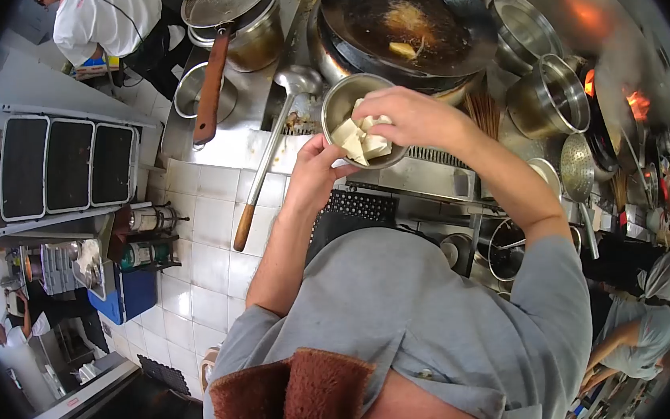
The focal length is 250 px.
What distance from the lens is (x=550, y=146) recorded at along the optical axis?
55.9 cm

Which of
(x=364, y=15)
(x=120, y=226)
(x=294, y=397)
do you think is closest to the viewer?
(x=294, y=397)

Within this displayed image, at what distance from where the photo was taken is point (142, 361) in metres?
1.271

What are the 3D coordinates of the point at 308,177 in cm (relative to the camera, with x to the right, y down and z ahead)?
(-3.6, -4.3, 32.9)

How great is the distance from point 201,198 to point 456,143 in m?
1.430

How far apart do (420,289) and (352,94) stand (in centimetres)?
32.5

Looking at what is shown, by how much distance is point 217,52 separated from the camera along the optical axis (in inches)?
13.19

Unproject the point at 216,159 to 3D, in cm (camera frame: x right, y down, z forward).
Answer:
(-31.0, -12.9, 57.7)

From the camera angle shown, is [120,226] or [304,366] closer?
[304,366]

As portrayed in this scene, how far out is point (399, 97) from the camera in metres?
0.264

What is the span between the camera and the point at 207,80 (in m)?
0.317

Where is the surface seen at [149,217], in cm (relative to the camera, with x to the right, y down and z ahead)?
(-100.8, 5.3, 104.7)

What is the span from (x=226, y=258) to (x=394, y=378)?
1.389m

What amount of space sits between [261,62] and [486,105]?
24.09 inches

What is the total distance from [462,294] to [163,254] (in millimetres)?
1549

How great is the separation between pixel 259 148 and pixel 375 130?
332 mm

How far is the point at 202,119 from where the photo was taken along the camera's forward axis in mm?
294

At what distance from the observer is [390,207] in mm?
1318

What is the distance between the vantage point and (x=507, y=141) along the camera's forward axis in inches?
22.51

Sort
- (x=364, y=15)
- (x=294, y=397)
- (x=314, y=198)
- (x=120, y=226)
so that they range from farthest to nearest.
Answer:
(x=120, y=226) → (x=364, y=15) → (x=314, y=198) → (x=294, y=397)

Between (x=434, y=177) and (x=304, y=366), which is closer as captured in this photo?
(x=304, y=366)

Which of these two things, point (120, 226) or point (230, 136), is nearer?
point (230, 136)

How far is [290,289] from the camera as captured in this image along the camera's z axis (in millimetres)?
373
